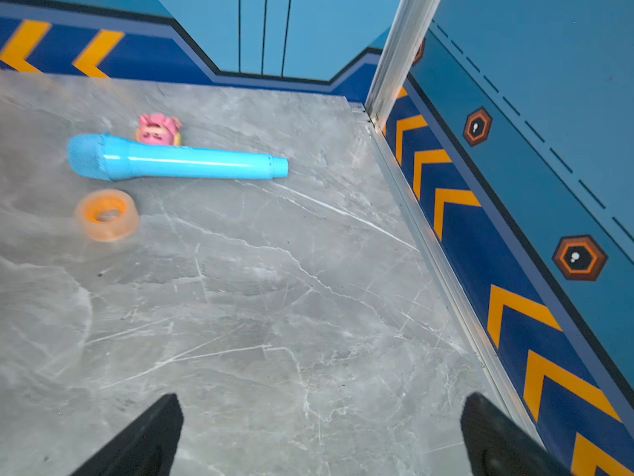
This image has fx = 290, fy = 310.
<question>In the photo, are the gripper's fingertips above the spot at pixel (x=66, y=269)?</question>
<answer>no</answer>
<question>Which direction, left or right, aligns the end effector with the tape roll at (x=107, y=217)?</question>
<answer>left</answer>
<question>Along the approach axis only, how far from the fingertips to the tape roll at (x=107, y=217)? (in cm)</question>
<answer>22.3</answer>
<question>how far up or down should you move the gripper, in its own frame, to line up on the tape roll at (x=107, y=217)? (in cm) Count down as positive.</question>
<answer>2.5</answer>
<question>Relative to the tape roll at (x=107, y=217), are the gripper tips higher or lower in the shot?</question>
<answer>lower</answer>
